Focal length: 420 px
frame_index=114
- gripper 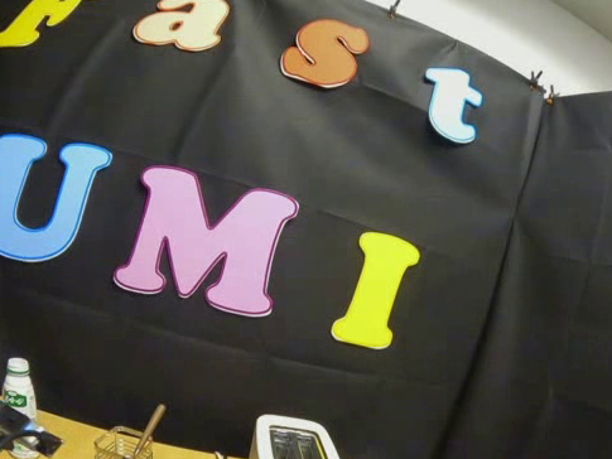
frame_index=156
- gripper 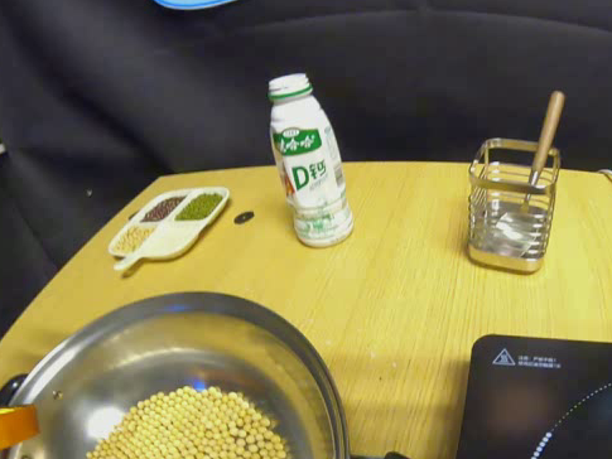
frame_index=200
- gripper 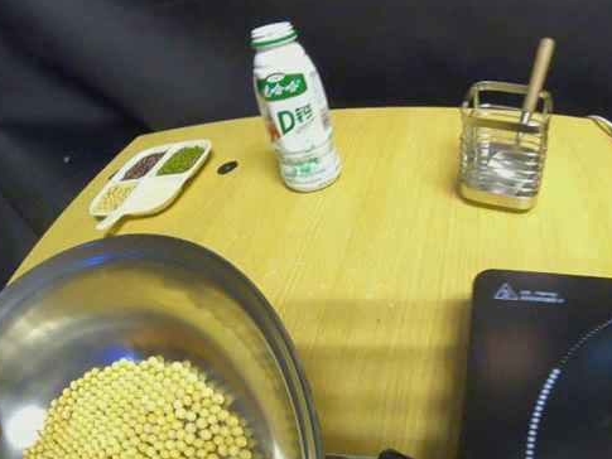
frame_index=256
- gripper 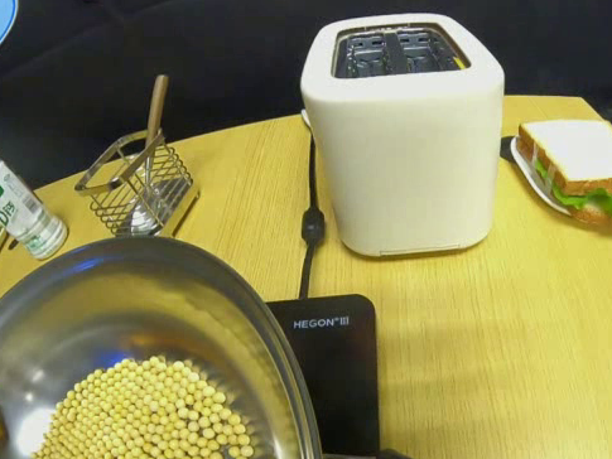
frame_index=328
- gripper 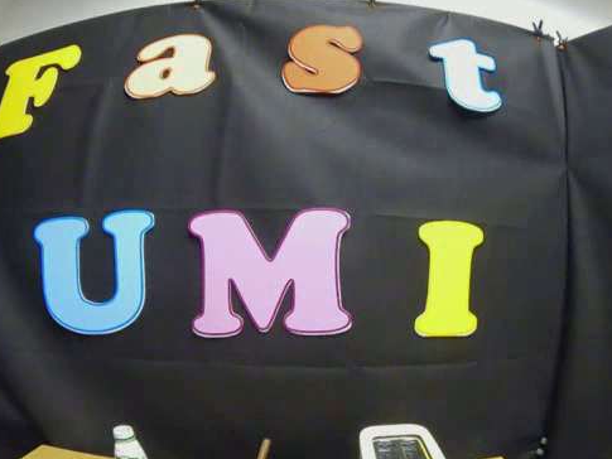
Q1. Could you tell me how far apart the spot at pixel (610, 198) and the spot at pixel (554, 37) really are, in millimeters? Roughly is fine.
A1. 819mm.

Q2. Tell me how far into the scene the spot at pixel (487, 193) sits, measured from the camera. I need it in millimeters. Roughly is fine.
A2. 1031mm.

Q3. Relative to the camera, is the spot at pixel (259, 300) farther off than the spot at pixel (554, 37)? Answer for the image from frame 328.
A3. No.

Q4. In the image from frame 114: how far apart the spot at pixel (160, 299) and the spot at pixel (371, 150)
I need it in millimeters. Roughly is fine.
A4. 702mm.

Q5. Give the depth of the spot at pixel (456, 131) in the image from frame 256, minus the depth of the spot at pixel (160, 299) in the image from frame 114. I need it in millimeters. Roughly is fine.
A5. -695mm.

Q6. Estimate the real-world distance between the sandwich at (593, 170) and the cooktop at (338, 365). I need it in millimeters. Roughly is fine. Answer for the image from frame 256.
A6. 265mm.

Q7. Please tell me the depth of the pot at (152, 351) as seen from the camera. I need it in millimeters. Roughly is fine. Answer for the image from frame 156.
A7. 297mm.

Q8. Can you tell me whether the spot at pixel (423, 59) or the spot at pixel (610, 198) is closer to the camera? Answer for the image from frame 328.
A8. The spot at pixel (610, 198).

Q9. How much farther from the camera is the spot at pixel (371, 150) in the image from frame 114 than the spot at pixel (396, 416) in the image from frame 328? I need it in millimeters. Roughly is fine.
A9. 186mm.

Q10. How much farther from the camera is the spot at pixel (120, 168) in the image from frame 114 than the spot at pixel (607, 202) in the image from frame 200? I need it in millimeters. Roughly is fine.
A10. 594mm.

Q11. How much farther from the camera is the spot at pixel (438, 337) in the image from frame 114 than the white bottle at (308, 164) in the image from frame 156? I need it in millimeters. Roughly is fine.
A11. 652mm.

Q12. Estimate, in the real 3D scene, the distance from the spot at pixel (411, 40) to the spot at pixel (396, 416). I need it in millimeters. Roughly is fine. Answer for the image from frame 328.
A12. 1259mm.

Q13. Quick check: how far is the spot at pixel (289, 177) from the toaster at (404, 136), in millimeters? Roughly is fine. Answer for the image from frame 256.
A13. 246mm.

